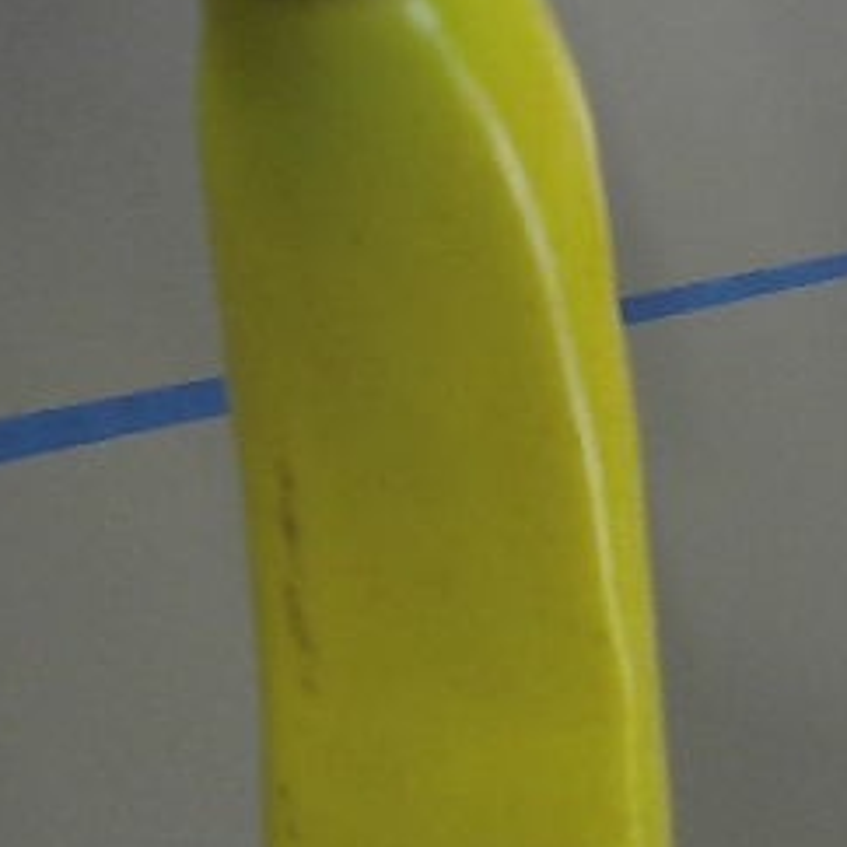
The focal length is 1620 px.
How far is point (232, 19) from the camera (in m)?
0.119
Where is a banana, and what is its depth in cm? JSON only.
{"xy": [400, 159], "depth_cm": 11.7}
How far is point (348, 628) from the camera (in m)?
0.120
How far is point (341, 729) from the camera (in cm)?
11.9
